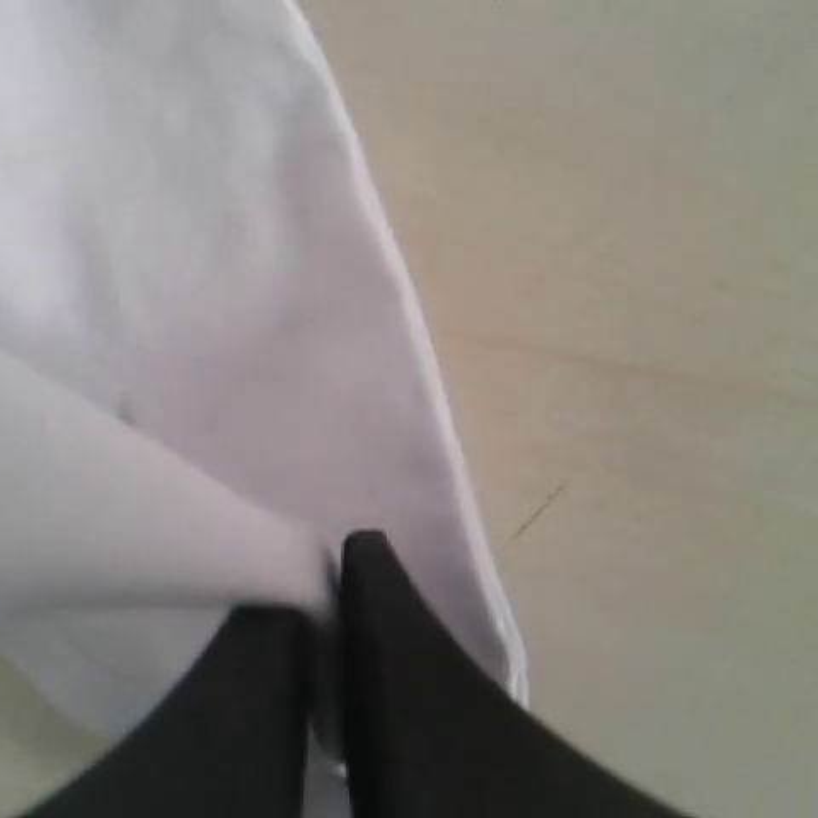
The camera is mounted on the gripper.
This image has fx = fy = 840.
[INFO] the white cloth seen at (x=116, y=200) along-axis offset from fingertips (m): 0.05
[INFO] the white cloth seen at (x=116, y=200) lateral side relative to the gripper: left
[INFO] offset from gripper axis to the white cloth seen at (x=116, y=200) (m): left by 0.04, then up by 0.05
